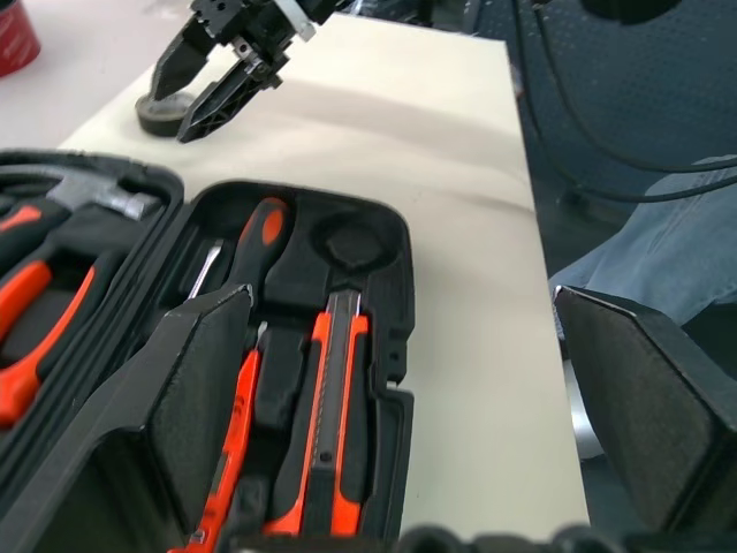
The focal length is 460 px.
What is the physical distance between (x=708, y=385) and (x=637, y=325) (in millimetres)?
14

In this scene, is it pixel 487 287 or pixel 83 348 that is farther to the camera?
pixel 487 287

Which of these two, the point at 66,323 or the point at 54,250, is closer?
the point at 66,323

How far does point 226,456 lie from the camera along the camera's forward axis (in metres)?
0.19

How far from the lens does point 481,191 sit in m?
0.37

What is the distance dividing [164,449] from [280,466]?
14.6 cm

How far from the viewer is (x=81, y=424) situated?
59mm

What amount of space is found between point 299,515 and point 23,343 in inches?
6.11

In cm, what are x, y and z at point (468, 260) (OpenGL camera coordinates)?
(6.9, 1.2, -31.2)

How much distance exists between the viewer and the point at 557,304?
102 millimetres

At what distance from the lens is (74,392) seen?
19.1 centimetres

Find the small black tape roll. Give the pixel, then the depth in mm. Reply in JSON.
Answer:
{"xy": [150, 116], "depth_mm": 366}

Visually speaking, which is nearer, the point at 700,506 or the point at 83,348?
the point at 700,506

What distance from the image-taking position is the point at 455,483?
21.1 cm

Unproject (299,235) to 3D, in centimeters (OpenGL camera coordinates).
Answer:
(-4.2, 2.7, -28.2)

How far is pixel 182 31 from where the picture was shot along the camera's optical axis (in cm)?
30.1

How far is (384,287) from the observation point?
26.2 centimetres

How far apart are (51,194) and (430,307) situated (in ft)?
0.81
